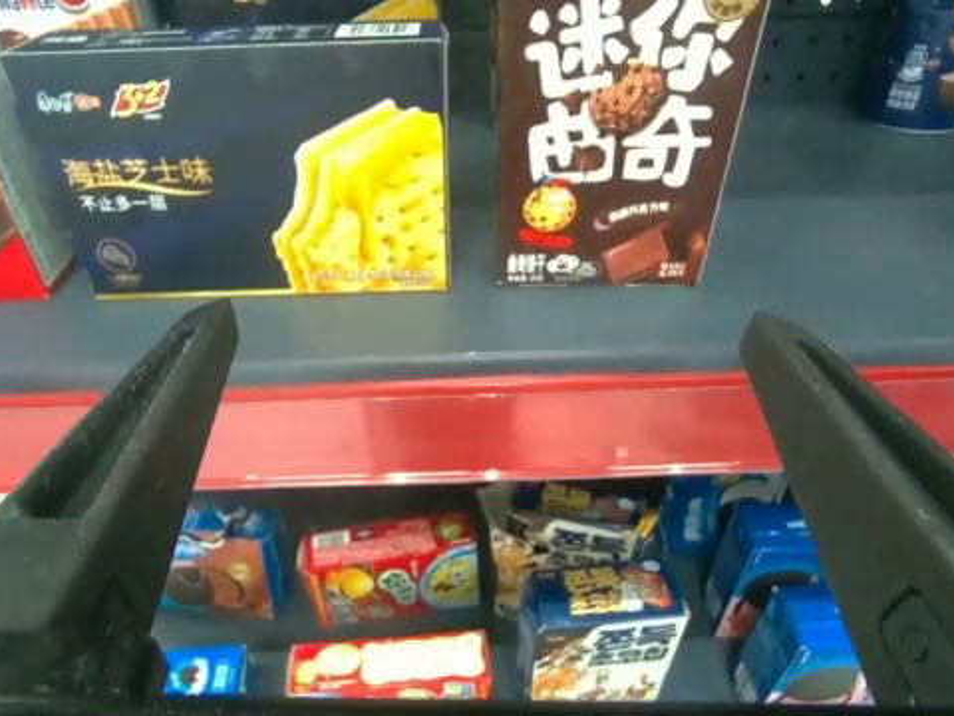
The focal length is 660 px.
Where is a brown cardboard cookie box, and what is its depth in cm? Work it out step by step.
Pixel: (627, 138)
Edge pixels: (497, 143), (734, 143)
Size in pixels = 734 - 497 = 237 px
Real size: about 9.1 cm
Distance = focal length * real size / size in pixels = 660 * 9.1 / 237 = 25.3 cm
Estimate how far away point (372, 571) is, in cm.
53.1
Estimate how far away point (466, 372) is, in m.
0.259
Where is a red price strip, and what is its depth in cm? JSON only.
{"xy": [458, 428], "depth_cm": 25.3}
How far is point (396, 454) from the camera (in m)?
0.256
